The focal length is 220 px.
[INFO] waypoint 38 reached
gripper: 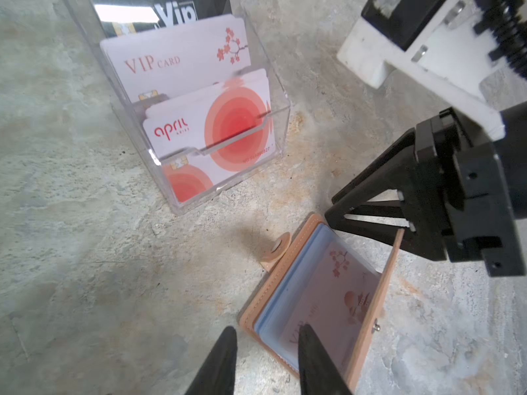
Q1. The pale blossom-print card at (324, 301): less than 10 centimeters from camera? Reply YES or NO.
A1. NO

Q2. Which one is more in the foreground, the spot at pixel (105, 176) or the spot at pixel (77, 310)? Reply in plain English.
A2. Of the spot at pixel (77, 310) and the spot at pixel (105, 176), the one nearer the lens is the spot at pixel (77, 310).

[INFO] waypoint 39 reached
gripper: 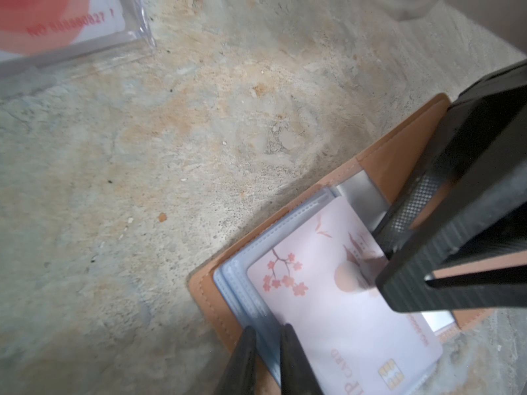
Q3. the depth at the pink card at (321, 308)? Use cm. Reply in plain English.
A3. The pink card at (321, 308) sits 9.2 centimeters from the camera.

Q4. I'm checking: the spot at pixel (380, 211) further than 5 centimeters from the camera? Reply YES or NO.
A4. YES

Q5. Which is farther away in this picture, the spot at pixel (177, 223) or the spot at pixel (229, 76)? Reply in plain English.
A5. Between the spot at pixel (177, 223) and the spot at pixel (229, 76), the more distant from the lens is the spot at pixel (229, 76).

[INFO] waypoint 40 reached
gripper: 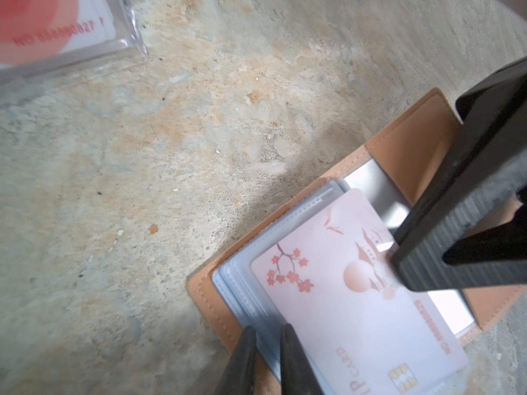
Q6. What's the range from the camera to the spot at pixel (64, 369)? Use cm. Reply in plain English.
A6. Along the camera's viewing axis, the spot at pixel (64, 369) is 7.1 centimeters out.

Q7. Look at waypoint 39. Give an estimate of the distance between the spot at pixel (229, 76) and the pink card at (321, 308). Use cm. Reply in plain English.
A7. A straight line from the spot at pixel (229, 76) to the pink card at (321, 308) would be 11.6 centimeters long.

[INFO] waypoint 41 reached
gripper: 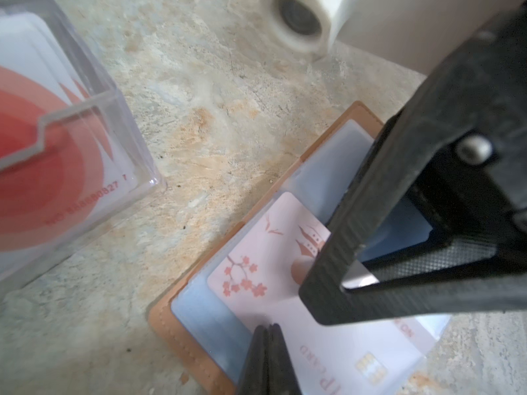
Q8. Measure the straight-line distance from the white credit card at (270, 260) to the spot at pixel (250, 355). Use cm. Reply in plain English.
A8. The estimated distance from the spot at pixel (250, 355) to the white credit card at (270, 260) is 3.7 centimeters.

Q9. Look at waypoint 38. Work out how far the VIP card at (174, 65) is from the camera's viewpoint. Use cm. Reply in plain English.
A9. The camera sees the VIP card at (174, 65) at a depth of 13.6 centimeters.

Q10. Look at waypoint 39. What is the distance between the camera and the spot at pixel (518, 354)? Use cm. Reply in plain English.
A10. The range from the camera to the spot at pixel (518, 354) is 15.9 centimeters.

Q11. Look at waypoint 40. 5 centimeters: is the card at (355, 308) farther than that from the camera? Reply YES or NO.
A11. YES

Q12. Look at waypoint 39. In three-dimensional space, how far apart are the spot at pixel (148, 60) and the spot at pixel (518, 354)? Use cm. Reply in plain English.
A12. Going straight from the spot at pixel (148, 60) to the spot at pixel (518, 354) covers 30.6 centimeters.

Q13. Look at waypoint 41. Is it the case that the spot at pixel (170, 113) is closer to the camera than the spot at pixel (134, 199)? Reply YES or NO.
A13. NO

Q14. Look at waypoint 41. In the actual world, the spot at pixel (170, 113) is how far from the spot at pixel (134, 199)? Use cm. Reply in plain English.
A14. The real-world distance between the spot at pixel (170, 113) and the spot at pixel (134, 199) is approximately 4.9 centimeters.

